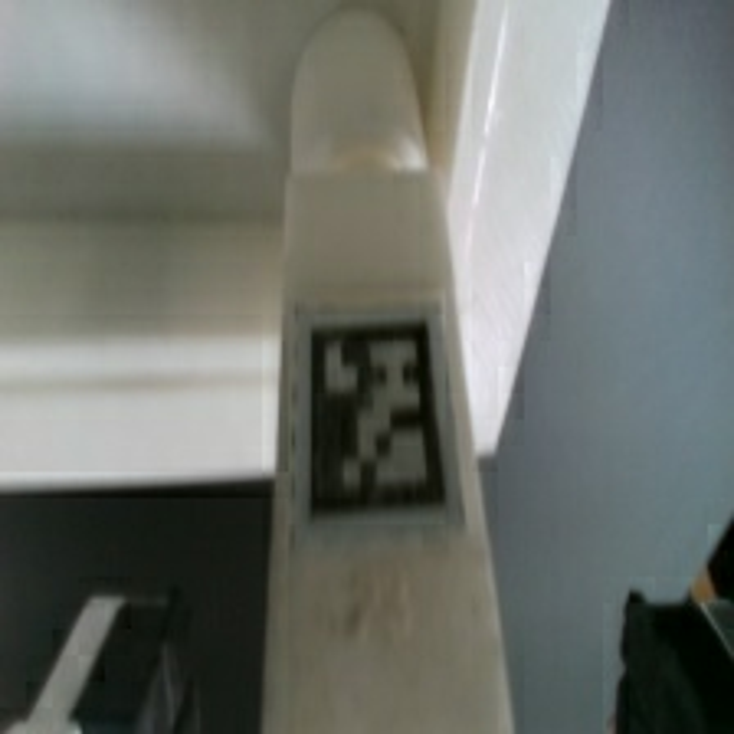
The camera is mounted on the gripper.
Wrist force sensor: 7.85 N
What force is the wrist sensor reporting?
The wrist force sensor reads 7.85 N.

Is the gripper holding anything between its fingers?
No, it doesn't appear to be holding anything.

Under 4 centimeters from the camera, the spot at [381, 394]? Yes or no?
no

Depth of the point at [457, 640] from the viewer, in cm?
6.7 centimeters

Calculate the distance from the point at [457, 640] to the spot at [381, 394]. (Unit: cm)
2.5 centimeters

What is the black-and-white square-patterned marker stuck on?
A long pale bar

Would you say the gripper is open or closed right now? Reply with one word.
Open

